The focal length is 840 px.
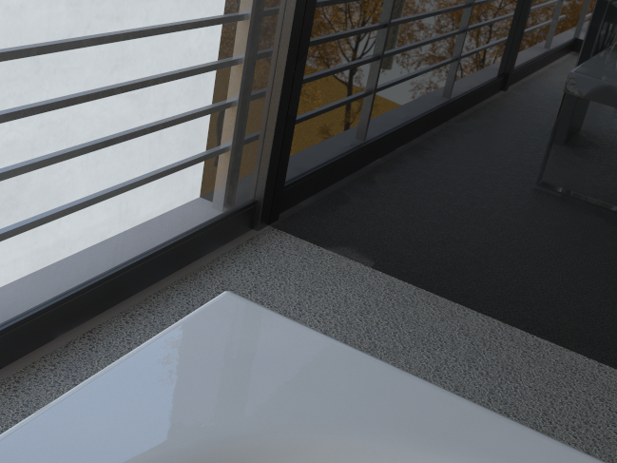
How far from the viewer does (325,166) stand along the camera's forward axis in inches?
100

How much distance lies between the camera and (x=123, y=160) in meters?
3.56

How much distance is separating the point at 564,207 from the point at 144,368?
144 centimetres

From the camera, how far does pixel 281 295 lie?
2340mm

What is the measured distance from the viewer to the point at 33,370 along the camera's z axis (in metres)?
1.87

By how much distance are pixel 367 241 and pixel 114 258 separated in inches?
110

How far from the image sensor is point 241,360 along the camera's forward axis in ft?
3.82

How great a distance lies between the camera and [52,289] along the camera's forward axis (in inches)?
190

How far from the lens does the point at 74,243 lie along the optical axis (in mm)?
3379

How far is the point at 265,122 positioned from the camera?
610 centimetres

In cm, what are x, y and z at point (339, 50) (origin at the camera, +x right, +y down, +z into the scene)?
(9, -52, 240)

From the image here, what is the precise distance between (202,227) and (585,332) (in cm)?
110

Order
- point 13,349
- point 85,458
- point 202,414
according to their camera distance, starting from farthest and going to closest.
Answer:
point 13,349
point 202,414
point 85,458

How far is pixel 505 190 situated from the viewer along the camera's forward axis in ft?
7.50

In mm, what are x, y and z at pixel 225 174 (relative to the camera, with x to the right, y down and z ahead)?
(-579, -401, 5938)

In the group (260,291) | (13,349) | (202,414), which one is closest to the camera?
(202,414)

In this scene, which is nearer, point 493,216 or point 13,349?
point 13,349

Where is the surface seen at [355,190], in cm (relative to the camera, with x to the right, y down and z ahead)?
(14, -12, 252)

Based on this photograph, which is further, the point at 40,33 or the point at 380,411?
the point at 40,33

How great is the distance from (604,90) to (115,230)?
7.19 feet

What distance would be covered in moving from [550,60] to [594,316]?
702 mm

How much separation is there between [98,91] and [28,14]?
1940 millimetres

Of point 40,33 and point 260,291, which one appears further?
point 40,33
